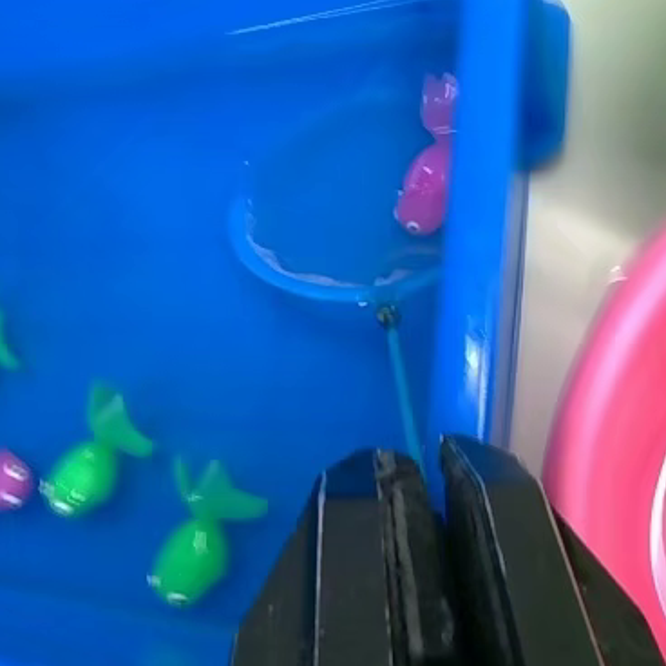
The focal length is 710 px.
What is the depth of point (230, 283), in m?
0.19
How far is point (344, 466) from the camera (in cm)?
8.1
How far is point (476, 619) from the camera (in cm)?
6.4
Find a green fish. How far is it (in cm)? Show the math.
Pixel: (192, 558)
Edge pixels: (152, 587), (227, 476)
Size in pixels = √((227 - 152)² + (587 - 476)²) = 134 px
True size ≈ 3.2 cm
Distance = focal length × true size / size in pixels = 710 × 3.2 / 134 = 17.0 cm
